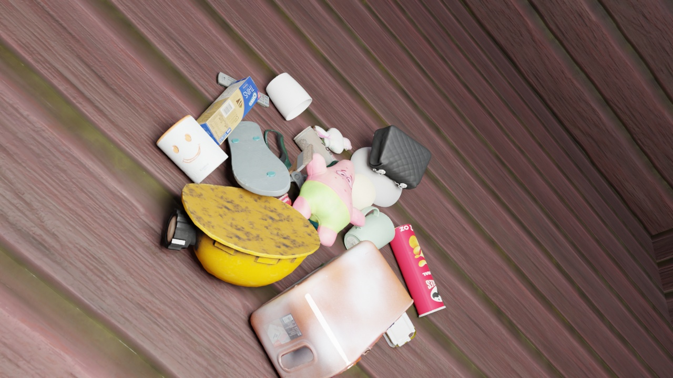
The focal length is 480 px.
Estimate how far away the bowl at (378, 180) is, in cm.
129.6
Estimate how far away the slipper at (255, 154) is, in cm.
96.4
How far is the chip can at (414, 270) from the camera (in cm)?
119.8
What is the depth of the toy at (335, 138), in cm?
124.4
